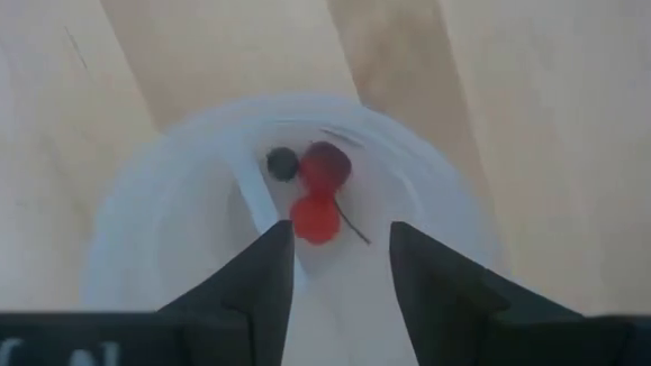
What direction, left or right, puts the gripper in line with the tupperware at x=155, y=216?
It's left for the tupperware at x=155, y=216.
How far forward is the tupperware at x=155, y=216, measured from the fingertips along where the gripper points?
Around 6.3 centimeters forward.
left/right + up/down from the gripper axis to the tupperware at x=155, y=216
The gripper should go 8.6 centimeters left and 2.1 centimeters down.
